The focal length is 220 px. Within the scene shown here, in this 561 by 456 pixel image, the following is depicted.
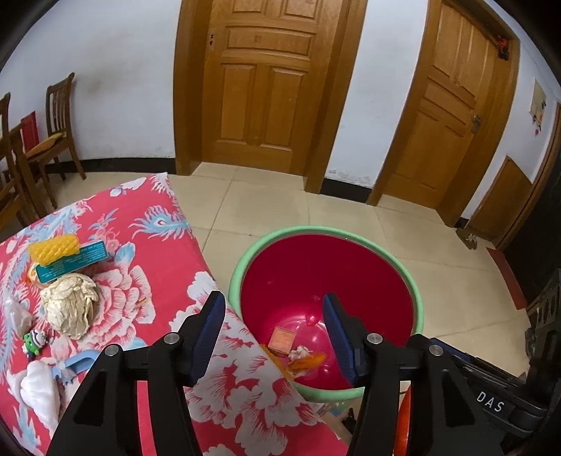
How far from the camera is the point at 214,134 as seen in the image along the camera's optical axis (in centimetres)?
136.1

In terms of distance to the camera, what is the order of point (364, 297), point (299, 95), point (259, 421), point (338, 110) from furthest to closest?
point (299, 95) → point (338, 110) → point (364, 297) → point (259, 421)

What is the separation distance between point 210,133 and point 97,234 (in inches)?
53.93

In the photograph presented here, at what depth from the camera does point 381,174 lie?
1.264 m

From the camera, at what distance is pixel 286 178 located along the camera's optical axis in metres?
1.494

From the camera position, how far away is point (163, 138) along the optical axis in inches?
46.45

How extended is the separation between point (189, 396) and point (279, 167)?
153.8 centimetres

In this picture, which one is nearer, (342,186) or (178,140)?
(178,140)

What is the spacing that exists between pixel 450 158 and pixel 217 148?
186.2 cm

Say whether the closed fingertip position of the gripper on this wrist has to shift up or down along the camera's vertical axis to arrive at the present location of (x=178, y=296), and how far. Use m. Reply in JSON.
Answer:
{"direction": "down", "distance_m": 0.020}

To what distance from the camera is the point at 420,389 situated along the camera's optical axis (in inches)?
1.99

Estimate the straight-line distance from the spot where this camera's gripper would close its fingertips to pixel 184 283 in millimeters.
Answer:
119

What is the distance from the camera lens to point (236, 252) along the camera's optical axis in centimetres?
97.0

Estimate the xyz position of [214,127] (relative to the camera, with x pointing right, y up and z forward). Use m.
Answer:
(-0.429, 0.785, 1.322)

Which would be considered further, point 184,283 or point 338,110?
point 338,110

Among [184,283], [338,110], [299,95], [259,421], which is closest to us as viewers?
[259,421]

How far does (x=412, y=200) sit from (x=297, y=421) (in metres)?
1.931

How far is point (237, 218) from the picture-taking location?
1.130m

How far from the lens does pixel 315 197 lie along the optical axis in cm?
137.9

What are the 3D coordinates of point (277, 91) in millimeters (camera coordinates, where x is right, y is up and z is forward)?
(10, 941, 1135)

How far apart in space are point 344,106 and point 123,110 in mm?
1421

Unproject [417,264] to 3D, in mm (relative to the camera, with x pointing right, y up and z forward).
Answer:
(844, -146, 1086)

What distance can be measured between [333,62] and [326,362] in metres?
1.416

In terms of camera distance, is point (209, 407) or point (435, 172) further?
point (435, 172)

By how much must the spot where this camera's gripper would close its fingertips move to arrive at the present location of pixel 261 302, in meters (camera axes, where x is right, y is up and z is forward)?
(-0.026, -0.077, 0.246)

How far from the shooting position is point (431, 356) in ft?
0.189

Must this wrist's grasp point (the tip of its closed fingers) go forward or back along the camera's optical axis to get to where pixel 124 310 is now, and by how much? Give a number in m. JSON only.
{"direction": "forward", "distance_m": 0.037}
